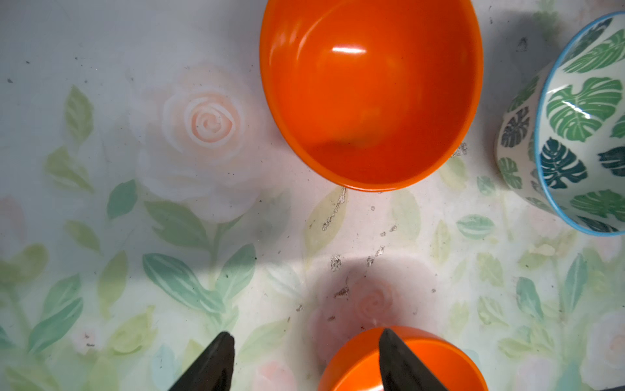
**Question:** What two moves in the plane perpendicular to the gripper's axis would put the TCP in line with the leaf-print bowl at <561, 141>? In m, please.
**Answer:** Right by 0.206 m and up by 0.051 m.

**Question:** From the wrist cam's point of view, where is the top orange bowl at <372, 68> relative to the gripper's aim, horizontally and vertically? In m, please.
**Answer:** Right by 0.045 m and up by 0.098 m.

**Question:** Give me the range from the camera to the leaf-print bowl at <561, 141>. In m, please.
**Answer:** 0.178 m.

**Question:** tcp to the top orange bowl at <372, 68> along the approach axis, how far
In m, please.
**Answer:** 0.111 m.

